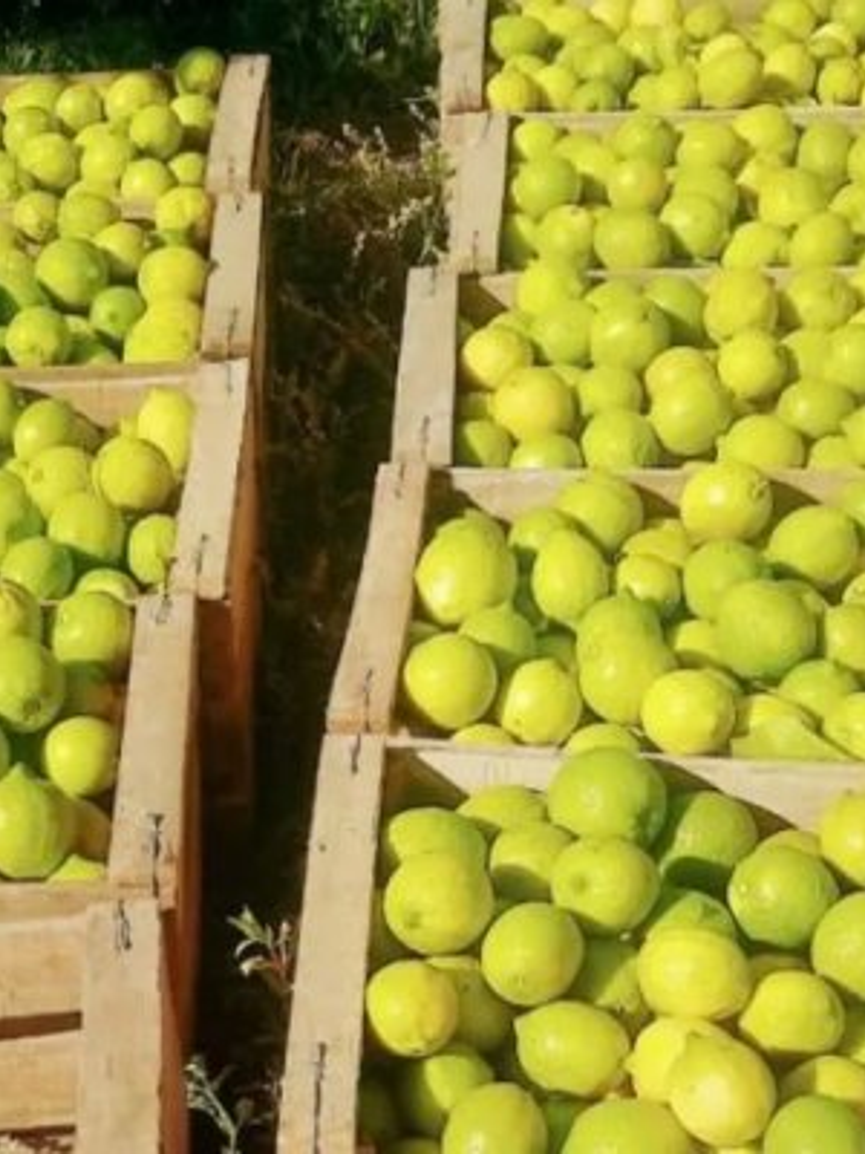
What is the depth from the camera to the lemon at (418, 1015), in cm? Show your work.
Edge pixels: (412, 959), (412, 1059)
Real span across the view ≈ 13.0 cm
Span in the image = 1059 - 959 = 100 px
Focal length ≈ 1880 px
Distance from the camera = focal length · real span / span in the image = 1880 · 13.0 / 100 = 244.4 cm
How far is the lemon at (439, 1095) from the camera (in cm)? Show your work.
Edge pixels: (404, 1121), (476, 1051)
Real span across the view ≈ 13.1 cm
Span in the image = √((476 - 404)² + (1121 - 1051)²) = 100 px
Distance from the camera = focal length · real span / span in the image = 1880 · 13.1 / 100 = 246.3 cm
